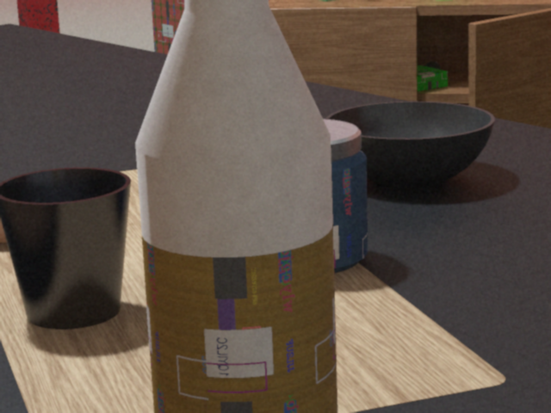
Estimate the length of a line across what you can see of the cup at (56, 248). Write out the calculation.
Real span ≈ 7.3 cm
Endpoints: (9, 248), (125, 248)
Span in pixels = 125 - 9 = 116 px
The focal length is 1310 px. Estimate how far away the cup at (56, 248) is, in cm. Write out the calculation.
Depth = focal length × real span / span in pixels = 1310 × 7.3 / 116 = 82.4 cm
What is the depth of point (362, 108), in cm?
118.4
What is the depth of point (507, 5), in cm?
220.7
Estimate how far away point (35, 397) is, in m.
0.73
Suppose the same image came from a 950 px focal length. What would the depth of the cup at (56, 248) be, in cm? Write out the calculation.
Depth = focal length × real span / span in pixels = 950 × 7.3 / 116 = 59.8 cm
